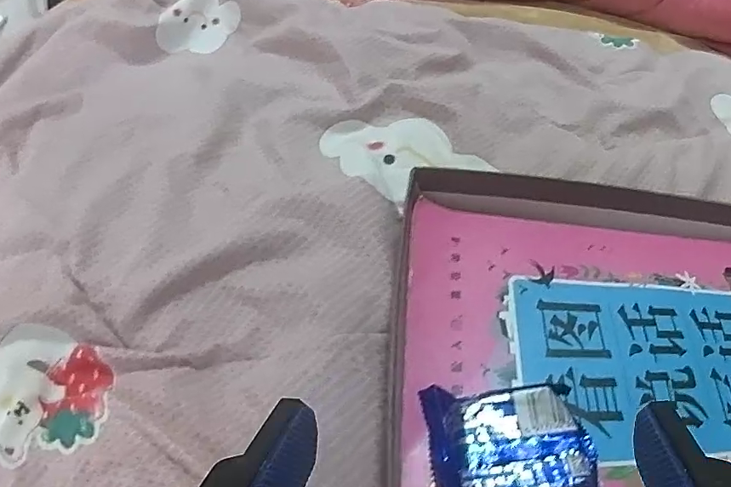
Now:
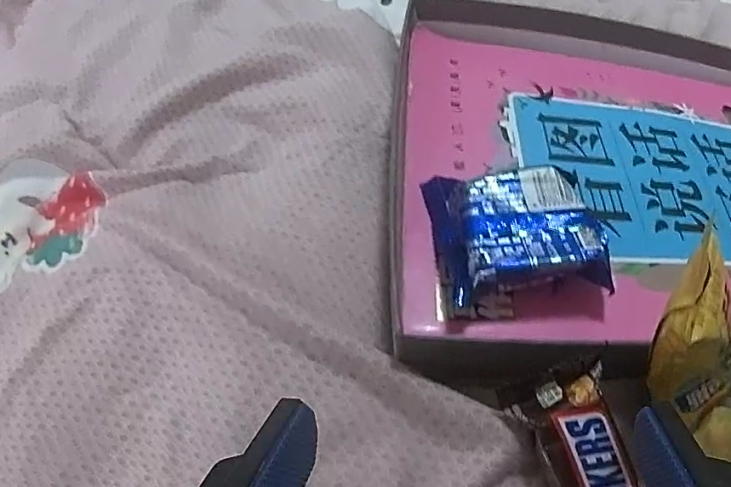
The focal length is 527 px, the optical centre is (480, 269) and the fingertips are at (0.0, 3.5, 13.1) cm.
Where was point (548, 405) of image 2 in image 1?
out of view
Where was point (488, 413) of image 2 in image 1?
out of view
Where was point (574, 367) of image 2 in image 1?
out of view
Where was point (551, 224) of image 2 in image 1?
[543, 450]
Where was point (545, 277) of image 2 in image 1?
out of view
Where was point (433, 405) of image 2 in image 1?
out of view
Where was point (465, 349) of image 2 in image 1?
out of view
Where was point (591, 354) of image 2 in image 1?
out of view
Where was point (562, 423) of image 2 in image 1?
out of view
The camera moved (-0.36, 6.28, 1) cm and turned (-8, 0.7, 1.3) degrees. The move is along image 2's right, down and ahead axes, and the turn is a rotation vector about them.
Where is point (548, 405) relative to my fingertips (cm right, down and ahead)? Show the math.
Same point in image 1: out of view, so can't triangulate
Depth ≈ 16.6 cm
Right of the camera = (x - centre x) * depth / focal length = (548 - 480) * 16.6 / 527 = 2.1 cm
Down from the camera = (y - centre y) * depth / focal length = (405 - 269) * 16.6 / 527 = 4.3 cm
From the fingertips = (right, down, depth) - fingertips = (2.1, 4.3, 16.6) - (0.0, 3.5, 13.1) = (2.1, 0.8, 3.5) cm
If I closed now, would that point be between the fingertips? no
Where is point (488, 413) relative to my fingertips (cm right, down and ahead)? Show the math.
Same point in image 1: out of view, so can't triangulate
Depth ≈ 17.3 cm
Right of the camera ≈ 0.3 cm
Down from the camera ≈ 4.9 cm
From the fingertips = (right, down, depth) - fingertips = (0.3, 4.9, 17.3) - (0.0, 3.5, 13.1) = (0.3, 1.4, 4.2) cm
If I closed now, would that point be between the fingertips? no
